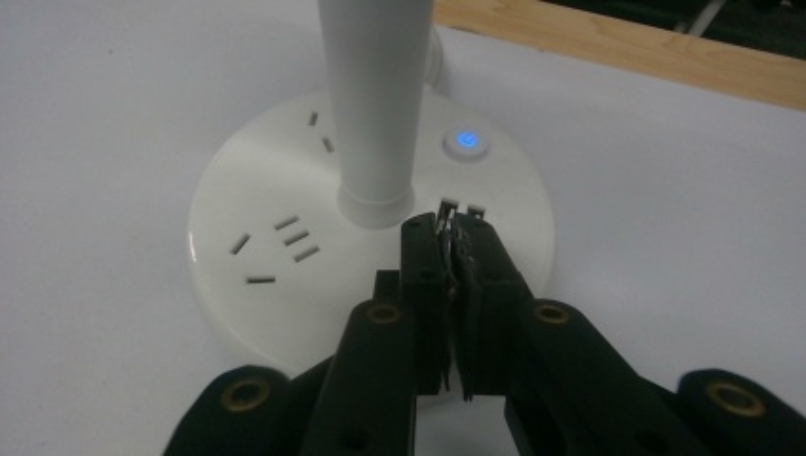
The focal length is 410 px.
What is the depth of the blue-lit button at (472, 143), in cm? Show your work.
Actual span ~ 1.6 cm
Endpoints: (443, 143), (489, 143)
Span in pixels = 489 - 443 = 46 px
Distance from the camera = focal length * actual span / span in pixels = 410 * 1.6 / 46 = 14.3 cm
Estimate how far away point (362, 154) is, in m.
0.09
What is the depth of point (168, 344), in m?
0.13
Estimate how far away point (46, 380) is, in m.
0.12
